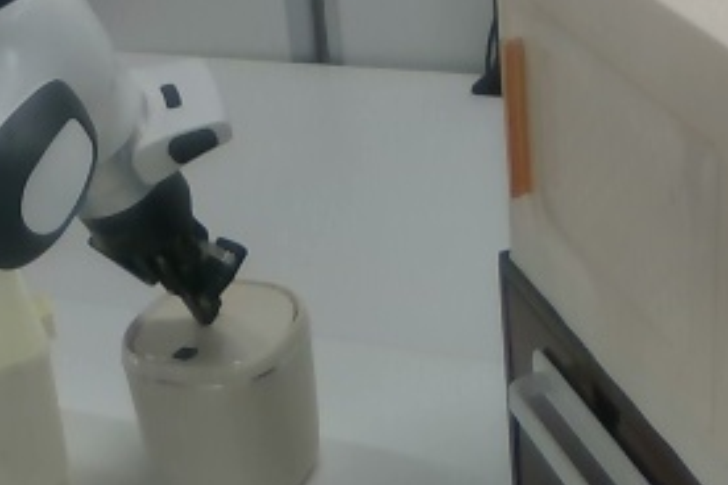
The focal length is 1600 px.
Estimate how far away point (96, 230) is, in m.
1.058
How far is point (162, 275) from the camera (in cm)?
113.9
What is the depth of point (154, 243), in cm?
106.5
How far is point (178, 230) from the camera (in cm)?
107.0
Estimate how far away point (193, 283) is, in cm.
114.1
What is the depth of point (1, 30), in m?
0.885
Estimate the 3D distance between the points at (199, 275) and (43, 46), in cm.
28.0
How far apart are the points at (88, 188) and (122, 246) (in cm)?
7.2
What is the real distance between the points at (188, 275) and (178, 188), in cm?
8.9
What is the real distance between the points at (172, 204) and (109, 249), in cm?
5.5
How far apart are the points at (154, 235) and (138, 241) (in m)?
0.011
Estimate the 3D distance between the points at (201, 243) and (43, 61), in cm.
21.8
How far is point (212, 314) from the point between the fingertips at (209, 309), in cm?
1.6
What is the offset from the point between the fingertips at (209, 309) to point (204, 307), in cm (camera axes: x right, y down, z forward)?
-0.3, -0.1, -2.1
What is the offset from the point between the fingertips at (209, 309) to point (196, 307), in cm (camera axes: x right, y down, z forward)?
-0.9, 0.0, -2.6
